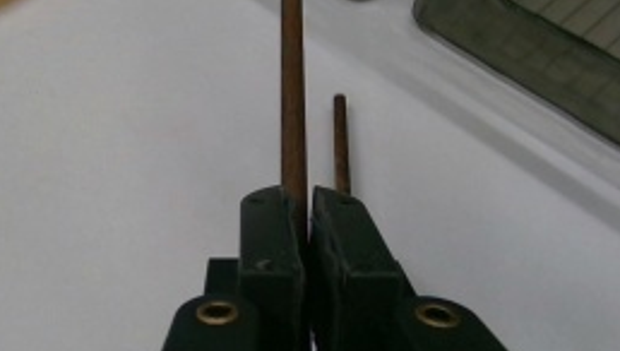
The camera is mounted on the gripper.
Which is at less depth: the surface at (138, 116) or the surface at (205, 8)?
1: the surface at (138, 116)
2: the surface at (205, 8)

1

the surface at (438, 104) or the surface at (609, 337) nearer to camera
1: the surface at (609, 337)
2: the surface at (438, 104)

1

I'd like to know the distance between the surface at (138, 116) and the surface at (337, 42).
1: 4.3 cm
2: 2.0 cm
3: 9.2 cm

3

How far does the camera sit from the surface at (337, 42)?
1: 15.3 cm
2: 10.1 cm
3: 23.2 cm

3

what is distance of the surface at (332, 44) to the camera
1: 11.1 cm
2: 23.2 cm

2

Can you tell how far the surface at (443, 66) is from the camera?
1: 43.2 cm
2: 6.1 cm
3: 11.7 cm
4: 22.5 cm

4

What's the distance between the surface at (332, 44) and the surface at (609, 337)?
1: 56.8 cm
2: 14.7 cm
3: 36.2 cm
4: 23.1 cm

2

